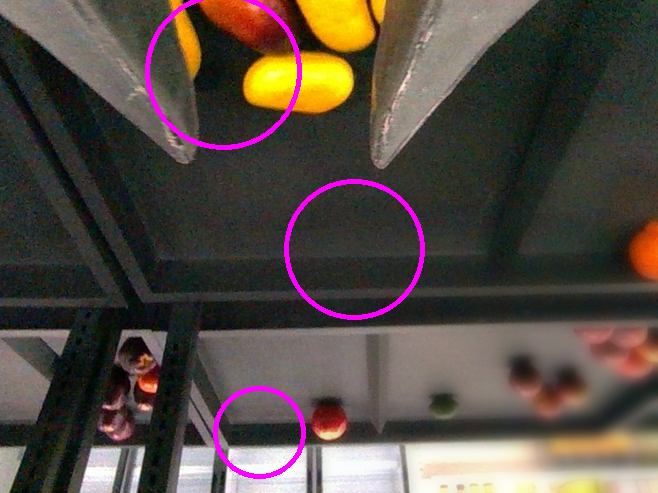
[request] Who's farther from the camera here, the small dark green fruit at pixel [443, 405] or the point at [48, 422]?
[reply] small dark green fruit at pixel [443, 405]
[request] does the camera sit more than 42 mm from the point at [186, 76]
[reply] Yep.
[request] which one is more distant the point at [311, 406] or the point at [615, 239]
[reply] point at [311, 406]
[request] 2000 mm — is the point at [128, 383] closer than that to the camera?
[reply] Yep.
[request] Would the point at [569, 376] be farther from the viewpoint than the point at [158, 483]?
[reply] Yep.
